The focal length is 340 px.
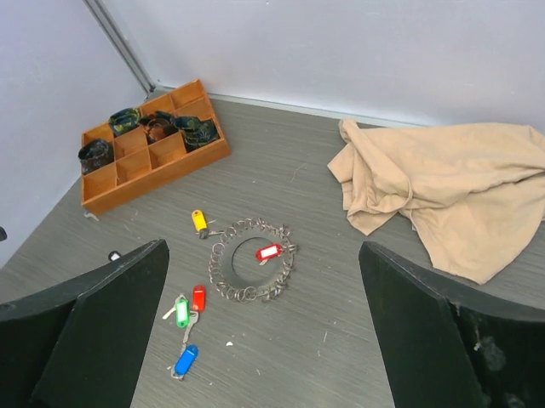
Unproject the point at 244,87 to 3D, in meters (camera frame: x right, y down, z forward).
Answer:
(-0.058, -0.303, 0.842)

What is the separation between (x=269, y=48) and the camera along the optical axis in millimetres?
704

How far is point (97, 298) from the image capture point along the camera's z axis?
89mm

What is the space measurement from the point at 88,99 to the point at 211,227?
0.54 m

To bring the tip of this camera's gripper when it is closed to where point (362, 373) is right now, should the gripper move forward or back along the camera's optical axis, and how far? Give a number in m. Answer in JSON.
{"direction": "forward", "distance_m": 0.317}

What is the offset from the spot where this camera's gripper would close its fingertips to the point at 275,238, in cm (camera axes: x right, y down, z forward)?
(1.6, 3.8, 46.8)

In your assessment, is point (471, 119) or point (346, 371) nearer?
point (346, 371)

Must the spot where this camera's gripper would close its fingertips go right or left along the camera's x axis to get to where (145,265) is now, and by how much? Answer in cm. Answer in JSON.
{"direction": "left", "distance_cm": 4.3}

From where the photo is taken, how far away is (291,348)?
50.8cm

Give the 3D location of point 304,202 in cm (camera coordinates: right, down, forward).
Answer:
(7.0, -1.0, 64.4)

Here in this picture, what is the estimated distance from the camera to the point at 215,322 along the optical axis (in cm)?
56.0

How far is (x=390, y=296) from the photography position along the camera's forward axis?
0.11m

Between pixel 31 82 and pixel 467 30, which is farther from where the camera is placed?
pixel 31 82

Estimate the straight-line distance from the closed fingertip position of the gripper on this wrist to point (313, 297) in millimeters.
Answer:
419

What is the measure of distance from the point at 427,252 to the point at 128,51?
2.976 ft

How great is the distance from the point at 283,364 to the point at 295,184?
1.085ft

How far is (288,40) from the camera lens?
66.6 cm

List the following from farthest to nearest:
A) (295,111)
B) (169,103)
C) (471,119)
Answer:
(169,103) > (295,111) > (471,119)

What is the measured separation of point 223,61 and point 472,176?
1.951 feet

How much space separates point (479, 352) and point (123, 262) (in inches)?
4.11

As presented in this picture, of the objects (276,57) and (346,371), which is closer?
(346,371)

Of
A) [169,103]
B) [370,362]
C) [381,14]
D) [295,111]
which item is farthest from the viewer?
[169,103]

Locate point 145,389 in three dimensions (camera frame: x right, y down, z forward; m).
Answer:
(-0.196, 0.291, 0.529)

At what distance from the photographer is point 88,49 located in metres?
0.85

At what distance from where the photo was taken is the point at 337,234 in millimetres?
591

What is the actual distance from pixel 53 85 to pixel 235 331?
2.388 feet

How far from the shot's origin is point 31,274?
0.72 metres
